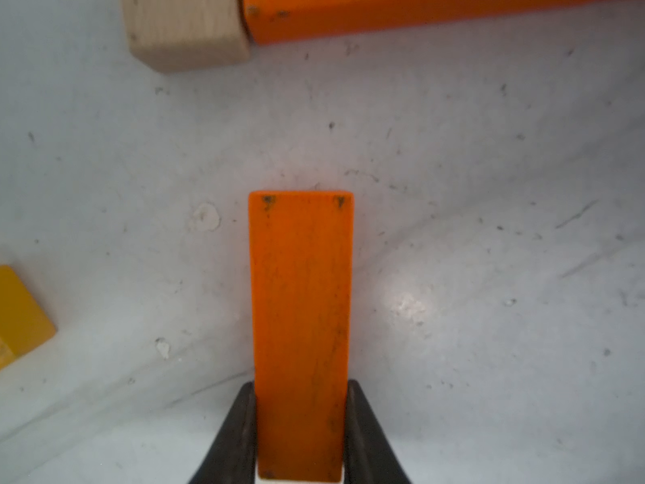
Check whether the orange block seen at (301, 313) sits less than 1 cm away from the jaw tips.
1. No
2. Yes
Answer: 1. No
